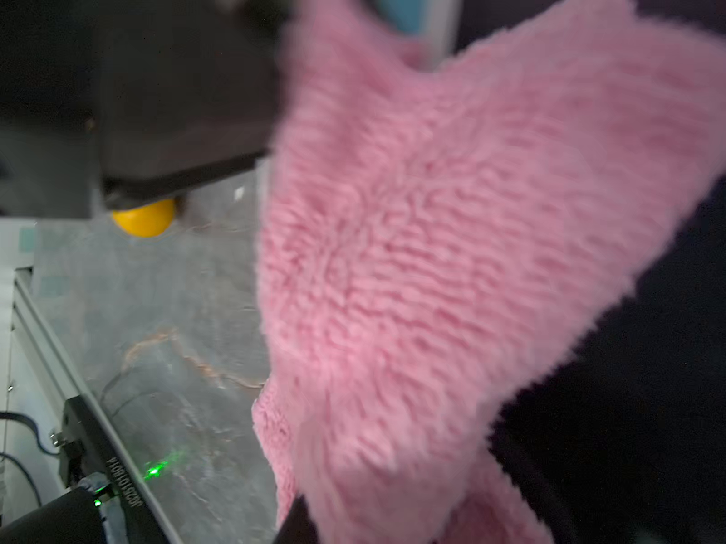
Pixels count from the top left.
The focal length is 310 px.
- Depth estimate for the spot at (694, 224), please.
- It's roughly 73 millimeters from the lens.
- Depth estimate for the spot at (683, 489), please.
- It's roughly 78 millimeters from the lens.
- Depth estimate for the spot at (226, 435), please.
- It's roughly 178 millimeters from the lens.
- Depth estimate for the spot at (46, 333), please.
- It's roughly 303 millimeters from the lens.
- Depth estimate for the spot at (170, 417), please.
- It's roughly 205 millimeters from the lens.
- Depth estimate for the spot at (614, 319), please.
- It's roughly 81 millimeters from the lens.
